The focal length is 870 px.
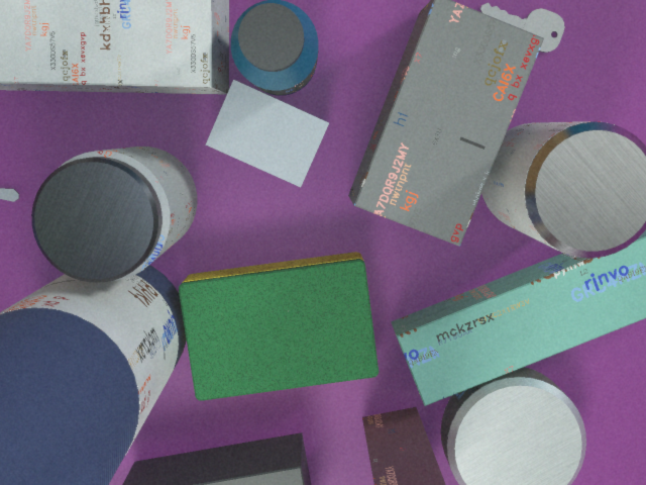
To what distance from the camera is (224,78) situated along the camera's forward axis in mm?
498

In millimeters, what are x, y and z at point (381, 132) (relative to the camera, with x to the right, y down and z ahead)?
(31, -59, 468)

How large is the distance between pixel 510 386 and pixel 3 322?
0.967ft

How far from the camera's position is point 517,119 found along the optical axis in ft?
1.74

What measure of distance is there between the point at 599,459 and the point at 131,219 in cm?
34.3

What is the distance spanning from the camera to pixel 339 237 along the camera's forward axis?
0.54 m

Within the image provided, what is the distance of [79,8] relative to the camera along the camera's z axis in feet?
1.40

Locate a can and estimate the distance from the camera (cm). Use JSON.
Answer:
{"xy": [574, 186], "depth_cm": 41.5}

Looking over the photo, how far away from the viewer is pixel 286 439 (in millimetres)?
548

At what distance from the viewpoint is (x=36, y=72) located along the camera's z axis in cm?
42.9

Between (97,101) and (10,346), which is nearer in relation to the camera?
(10,346)

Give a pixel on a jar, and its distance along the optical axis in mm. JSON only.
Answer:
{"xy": [113, 212], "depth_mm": 406}

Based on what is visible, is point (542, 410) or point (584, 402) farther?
point (584, 402)

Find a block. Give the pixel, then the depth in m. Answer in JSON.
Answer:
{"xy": [266, 133], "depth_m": 0.477}

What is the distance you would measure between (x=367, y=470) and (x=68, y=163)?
0.28m

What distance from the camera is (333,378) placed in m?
0.51

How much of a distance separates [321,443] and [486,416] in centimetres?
10.8

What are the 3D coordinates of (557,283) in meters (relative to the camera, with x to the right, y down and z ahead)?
(0.137, 0.024, 0.506)

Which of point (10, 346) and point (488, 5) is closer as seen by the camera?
point (10, 346)

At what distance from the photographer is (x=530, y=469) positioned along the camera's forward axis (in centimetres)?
52.4
